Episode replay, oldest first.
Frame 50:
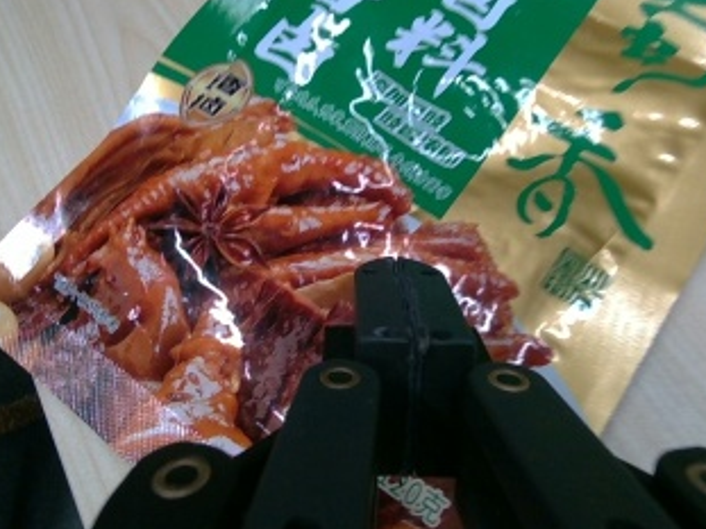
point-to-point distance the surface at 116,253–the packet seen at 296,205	5 cm
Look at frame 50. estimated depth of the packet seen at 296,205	13 cm
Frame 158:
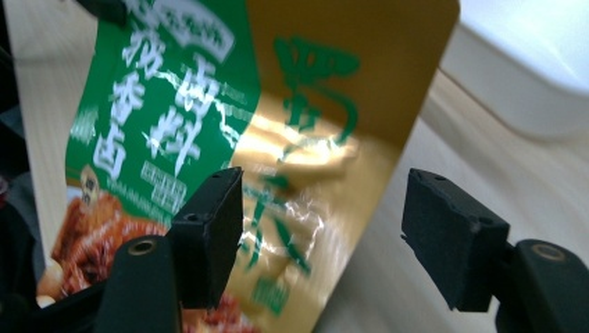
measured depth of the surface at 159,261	6 cm
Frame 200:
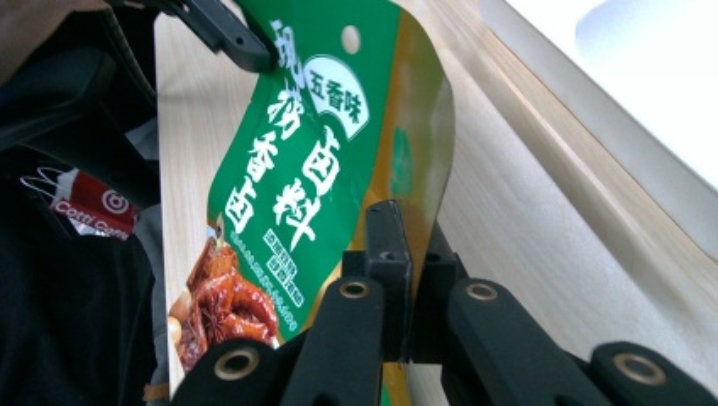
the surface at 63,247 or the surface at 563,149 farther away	The surface at 63,247
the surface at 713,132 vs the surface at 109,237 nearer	The surface at 713,132
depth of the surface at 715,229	13 cm
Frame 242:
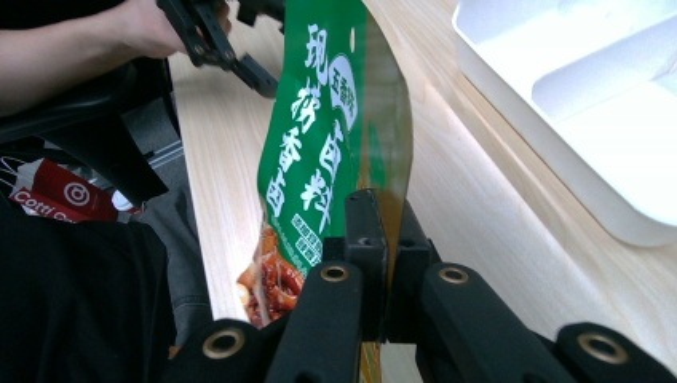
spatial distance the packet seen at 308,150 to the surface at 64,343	29 cm
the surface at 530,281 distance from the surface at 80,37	44 cm
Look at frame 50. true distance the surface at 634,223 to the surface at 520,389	8 cm
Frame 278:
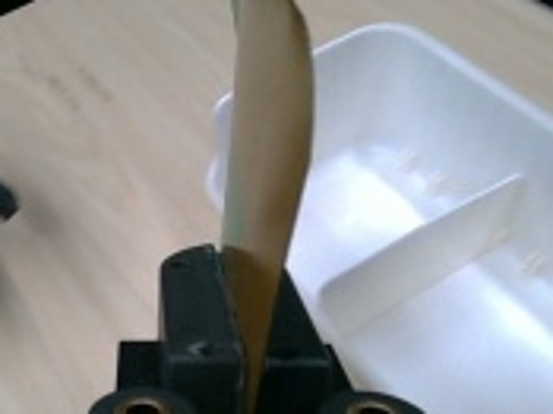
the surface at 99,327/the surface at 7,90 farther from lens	The surface at 7,90
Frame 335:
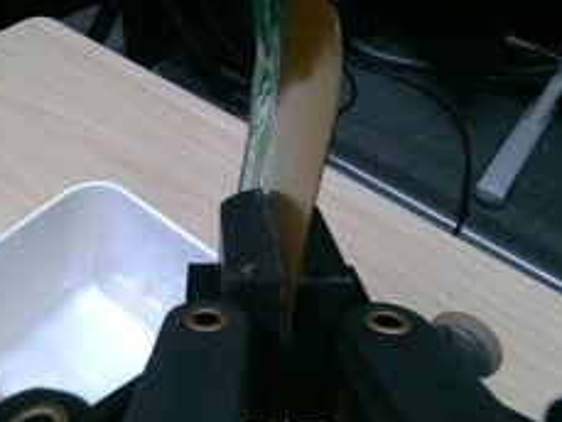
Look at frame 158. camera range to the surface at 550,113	12 cm
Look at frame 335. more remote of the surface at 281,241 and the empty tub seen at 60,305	The empty tub seen at 60,305
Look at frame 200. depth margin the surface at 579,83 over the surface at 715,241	2 cm
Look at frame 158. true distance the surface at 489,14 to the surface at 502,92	8 cm
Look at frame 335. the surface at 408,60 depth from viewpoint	167 cm
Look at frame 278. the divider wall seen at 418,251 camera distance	37 cm
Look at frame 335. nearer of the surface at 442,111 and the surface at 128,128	The surface at 128,128
